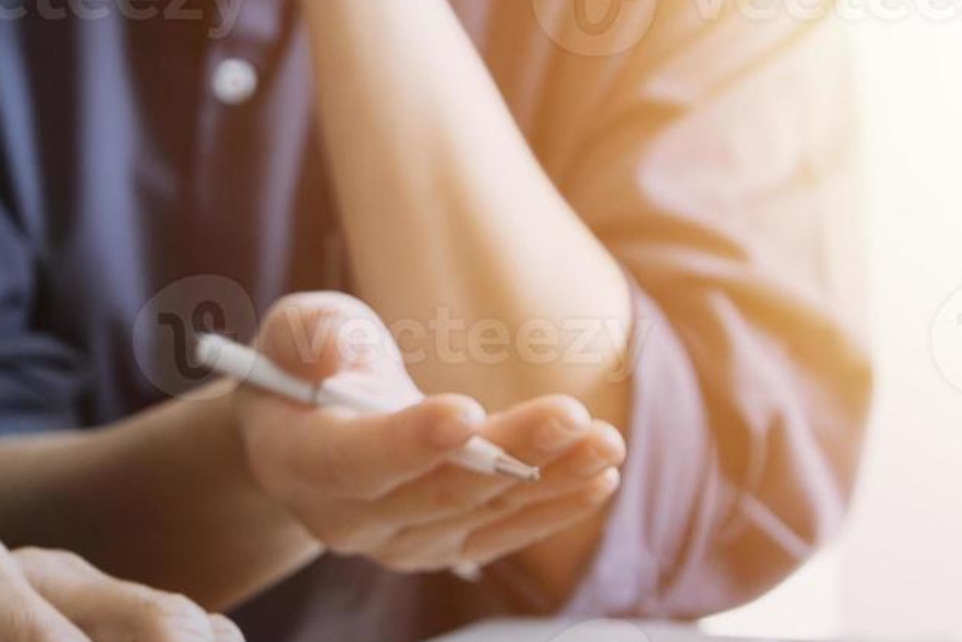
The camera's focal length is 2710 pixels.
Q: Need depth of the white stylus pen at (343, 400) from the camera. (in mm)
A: Roughly 930 millimeters.
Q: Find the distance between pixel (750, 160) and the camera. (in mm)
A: Roughly 1185 millimeters.
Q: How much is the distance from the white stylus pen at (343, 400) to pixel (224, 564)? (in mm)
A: Roughly 242 millimeters.
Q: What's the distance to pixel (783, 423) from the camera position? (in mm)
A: Roughly 1169 millimeters.
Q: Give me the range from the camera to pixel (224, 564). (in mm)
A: Roughly 1159 millimeters.
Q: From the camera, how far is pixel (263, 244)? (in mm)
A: Roughly 1218 millimeters.
